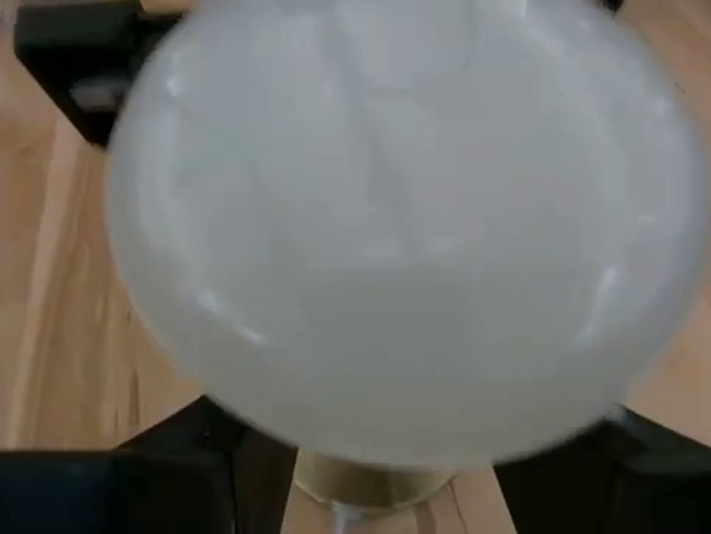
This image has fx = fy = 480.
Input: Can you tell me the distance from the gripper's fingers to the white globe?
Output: Around 55 mm.
